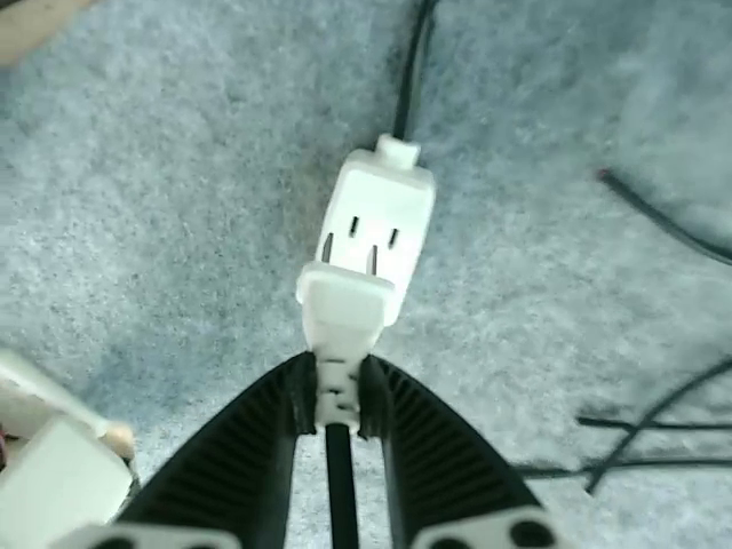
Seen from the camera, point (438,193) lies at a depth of 16.0 cm.
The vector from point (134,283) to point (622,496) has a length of 21.2 cm.
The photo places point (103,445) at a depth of 21.8 cm.
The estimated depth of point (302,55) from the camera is 14.5 cm.
